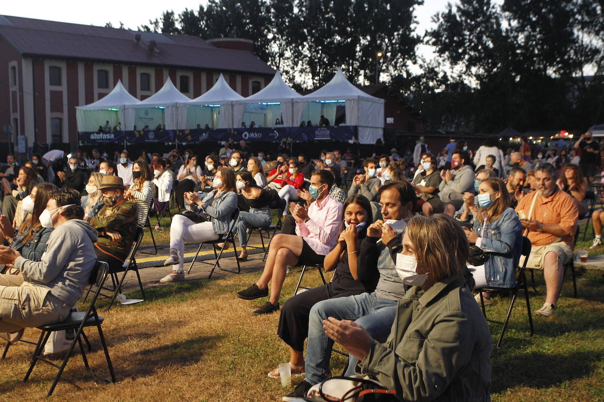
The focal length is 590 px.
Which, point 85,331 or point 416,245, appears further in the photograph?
point 85,331

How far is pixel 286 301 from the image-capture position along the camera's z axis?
14.0ft

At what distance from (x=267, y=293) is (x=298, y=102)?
22678mm

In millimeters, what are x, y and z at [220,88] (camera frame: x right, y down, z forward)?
(-4345, -6017, 31406)

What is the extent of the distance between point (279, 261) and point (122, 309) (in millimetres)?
1895

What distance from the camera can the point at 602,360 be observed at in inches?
182

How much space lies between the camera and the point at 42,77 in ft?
141

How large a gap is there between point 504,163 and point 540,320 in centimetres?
1277

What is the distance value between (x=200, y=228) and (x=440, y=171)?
495 centimetres

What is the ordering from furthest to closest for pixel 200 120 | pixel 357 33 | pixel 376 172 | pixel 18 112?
1. pixel 357 33
2. pixel 18 112
3. pixel 200 120
4. pixel 376 172

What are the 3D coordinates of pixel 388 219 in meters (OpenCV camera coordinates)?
(0.64, 0.13, 4.31)

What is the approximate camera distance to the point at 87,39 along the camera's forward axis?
1845 inches

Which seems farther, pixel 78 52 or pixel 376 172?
pixel 78 52

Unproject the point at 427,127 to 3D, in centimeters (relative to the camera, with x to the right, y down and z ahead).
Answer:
(1474, -857, 6862)

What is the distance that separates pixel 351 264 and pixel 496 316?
89.5 inches

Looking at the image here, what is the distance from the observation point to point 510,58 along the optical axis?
46.1 m

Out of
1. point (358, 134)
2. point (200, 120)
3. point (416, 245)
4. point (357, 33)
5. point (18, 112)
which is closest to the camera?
point (416, 245)

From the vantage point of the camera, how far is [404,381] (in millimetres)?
2545

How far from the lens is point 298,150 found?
26203 mm

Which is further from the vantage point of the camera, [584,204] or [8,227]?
[584,204]

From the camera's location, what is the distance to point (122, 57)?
47281 millimetres

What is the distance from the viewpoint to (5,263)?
4430 mm

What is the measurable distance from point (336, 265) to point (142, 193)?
224 inches
